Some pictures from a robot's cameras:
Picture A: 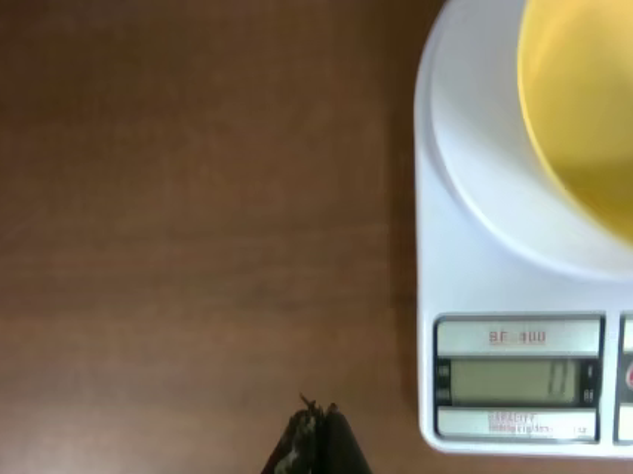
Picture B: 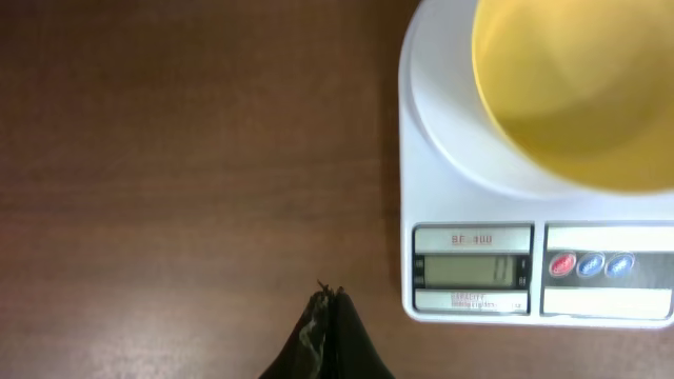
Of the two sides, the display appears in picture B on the right.
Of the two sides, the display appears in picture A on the right.
